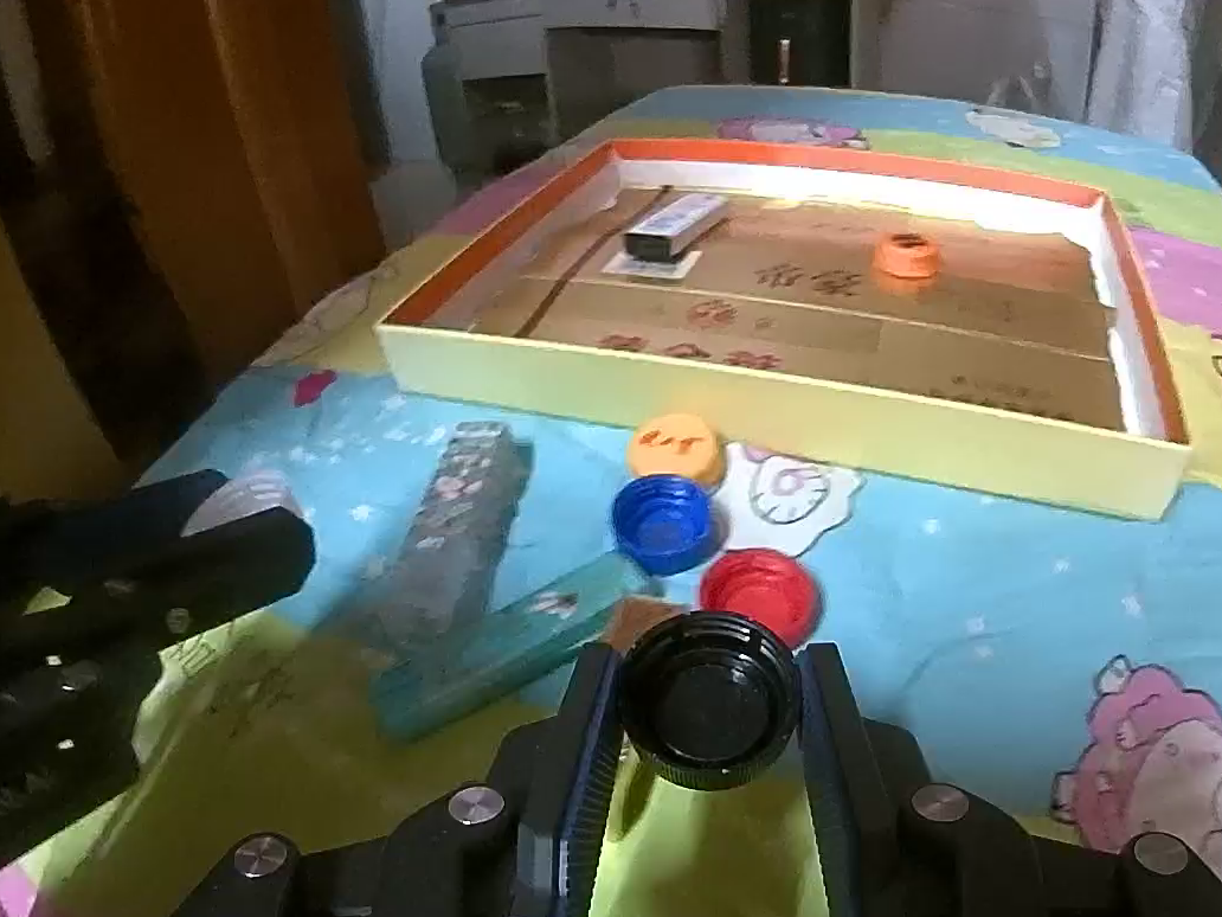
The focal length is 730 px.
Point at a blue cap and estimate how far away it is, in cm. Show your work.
Pixel: (658, 515)
Edge pixels: (615, 534), (711, 514)
Apparent span = √((711 − 615)² + (534 − 514)²) = 98 px
Actual span ≈ 2.9 cm
Depth = focal length × actual span / apparent span = 730 × 2.9 / 98 = 21.6 cm
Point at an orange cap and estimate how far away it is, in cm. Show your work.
Pixel: (671, 447)
Edge pixels: (630, 438), (723, 455)
Apparent span = √((723 − 630)² + (455 − 438)²) = 95 px
Actual span ≈ 3.1 cm
Depth = focal length × actual span / apparent span = 730 × 3.1 / 95 = 23.8 cm
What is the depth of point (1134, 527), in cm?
20.8
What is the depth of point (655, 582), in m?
0.207
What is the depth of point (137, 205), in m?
0.243
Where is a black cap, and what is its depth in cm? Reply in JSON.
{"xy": [712, 687], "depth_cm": 11.5}
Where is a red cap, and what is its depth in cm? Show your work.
Pixel: (764, 585)
Edge pixels: (711, 567), (816, 613)
Apparent span = √((816 − 711)² + (613 − 567)²) = 115 px
Actual span ≈ 3.1 cm
Depth = focal length × actual span / apparent span = 730 × 3.1 / 115 = 19.7 cm
